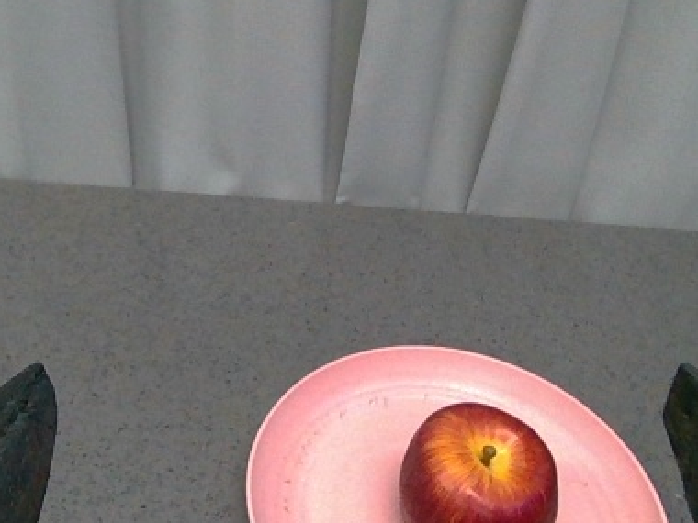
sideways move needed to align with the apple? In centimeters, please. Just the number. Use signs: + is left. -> -8.2
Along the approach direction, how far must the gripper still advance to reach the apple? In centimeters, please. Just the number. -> 16.3
